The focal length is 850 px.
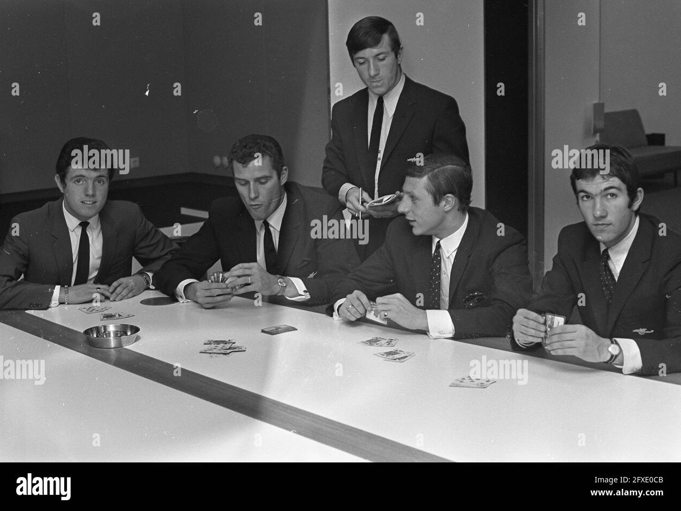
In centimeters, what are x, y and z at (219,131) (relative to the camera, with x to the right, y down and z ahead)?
(-84, -86, 591)

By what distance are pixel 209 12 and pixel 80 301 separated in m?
2.87

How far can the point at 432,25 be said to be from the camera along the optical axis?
15.8 feet

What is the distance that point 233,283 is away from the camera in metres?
3.34

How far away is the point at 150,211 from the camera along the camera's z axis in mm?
5632

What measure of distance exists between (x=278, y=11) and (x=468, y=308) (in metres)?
3.34

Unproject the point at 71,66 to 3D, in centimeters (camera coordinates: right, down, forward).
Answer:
(-169, -119, 535)

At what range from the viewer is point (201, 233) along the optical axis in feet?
12.9

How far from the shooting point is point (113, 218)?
399cm

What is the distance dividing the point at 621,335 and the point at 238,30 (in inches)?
151

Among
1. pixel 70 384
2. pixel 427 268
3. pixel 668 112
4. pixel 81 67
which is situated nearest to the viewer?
pixel 70 384

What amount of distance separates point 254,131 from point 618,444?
14.1ft

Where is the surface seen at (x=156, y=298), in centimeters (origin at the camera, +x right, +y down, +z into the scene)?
(-79, 18, 365)

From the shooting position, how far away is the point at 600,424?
6.81ft

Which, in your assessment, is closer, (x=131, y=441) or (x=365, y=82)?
(x=131, y=441)

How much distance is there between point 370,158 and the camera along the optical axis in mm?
4223

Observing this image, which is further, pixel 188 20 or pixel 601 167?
pixel 188 20

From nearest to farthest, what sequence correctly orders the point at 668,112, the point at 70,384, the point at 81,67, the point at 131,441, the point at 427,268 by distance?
the point at 131,441, the point at 70,384, the point at 427,268, the point at 668,112, the point at 81,67

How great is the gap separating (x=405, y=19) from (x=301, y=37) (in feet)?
2.90

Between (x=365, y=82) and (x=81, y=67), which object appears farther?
(x=81, y=67)

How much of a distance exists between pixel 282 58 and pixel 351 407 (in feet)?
12.5

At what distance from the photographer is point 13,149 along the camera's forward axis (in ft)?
17.0
